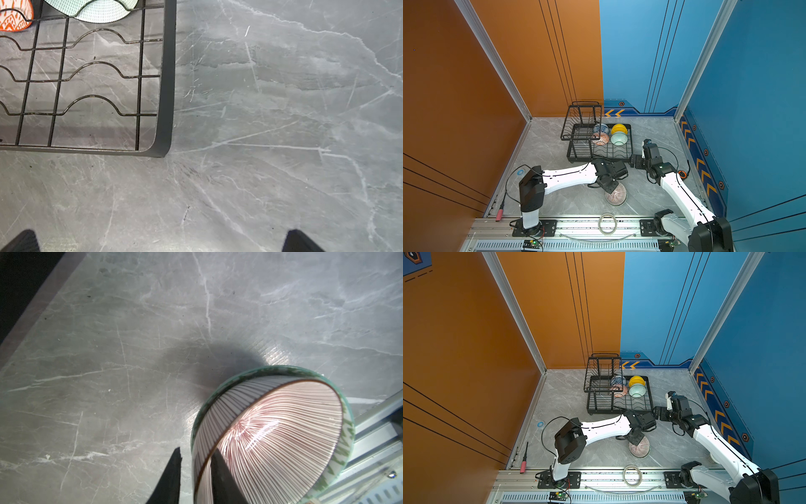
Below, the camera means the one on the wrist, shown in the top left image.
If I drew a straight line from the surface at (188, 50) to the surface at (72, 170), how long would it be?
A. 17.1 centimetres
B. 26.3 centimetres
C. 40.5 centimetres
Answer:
A.
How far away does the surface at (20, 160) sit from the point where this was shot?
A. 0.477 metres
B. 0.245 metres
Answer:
B.
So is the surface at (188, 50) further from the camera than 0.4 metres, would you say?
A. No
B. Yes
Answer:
A.
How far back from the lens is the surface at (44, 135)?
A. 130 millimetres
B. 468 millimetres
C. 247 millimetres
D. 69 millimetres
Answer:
C.
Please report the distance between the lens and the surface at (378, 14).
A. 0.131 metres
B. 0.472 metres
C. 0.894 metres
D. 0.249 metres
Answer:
D.
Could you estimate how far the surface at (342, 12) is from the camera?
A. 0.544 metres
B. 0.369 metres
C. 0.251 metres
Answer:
C.
